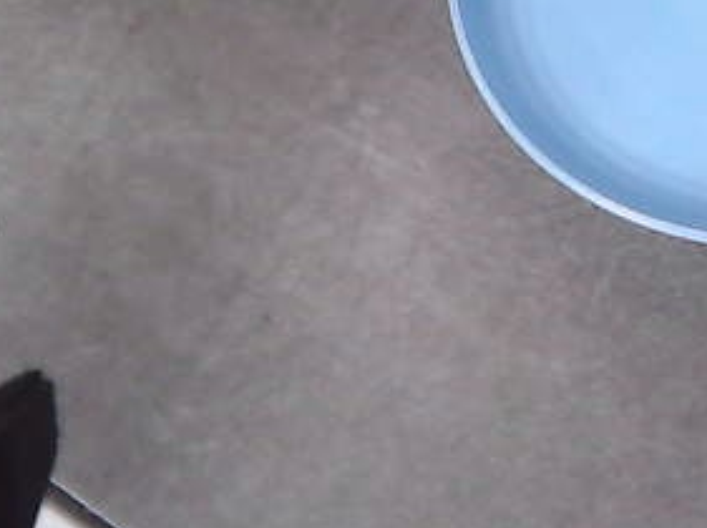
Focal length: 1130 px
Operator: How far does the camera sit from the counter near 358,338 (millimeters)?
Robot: 367 millimeters, roughly.
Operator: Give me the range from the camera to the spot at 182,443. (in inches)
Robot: That's 15.0 inches.
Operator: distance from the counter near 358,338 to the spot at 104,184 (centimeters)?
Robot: It's about 11.5 centimeters.
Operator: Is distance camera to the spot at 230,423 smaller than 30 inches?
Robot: Yes.
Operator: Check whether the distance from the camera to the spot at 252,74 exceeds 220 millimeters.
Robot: Yes.
